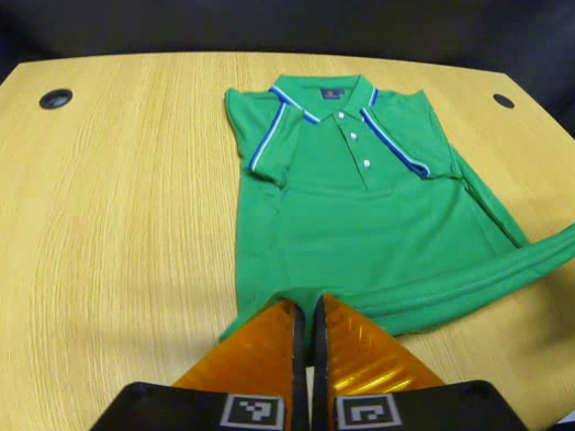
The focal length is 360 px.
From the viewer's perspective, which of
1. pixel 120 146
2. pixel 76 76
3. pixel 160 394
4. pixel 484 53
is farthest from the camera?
pixel 484 53

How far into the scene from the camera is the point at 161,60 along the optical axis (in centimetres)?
52.1

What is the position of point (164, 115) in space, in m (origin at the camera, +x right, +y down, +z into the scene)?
(-0.167, -0.144, 0.428)

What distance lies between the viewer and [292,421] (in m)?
0.074

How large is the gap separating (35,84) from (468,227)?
2.225 feet

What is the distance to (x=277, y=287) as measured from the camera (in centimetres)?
29.2

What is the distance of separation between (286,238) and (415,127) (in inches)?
11.15

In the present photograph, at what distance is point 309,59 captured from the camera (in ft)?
1.914

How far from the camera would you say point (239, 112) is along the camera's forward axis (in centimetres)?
42.8

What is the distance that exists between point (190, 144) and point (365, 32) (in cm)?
42.8

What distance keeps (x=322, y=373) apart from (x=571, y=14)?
987 millimetres

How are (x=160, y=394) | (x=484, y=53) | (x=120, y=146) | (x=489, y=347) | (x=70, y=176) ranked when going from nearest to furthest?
(x=160, y=394) < (x=489, y=347) < (x=70, y=176) < (x=120, y=146) < (x=484, y=53)

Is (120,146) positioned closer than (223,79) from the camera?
Yes

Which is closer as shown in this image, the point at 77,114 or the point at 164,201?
the point at 164,201

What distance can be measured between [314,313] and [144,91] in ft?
1.521

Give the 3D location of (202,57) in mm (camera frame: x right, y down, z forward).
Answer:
(-155, -306, 541)

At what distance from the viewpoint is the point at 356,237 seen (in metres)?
0.335

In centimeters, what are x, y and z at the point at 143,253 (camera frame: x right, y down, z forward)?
(-12.9, 4.3, 29.6)

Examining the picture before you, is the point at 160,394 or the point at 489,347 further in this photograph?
the point at 489,347

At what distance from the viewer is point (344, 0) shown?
1.623 feet

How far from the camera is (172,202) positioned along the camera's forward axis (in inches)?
13.28

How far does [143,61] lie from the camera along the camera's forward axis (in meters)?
0.511

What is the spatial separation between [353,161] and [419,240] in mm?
136
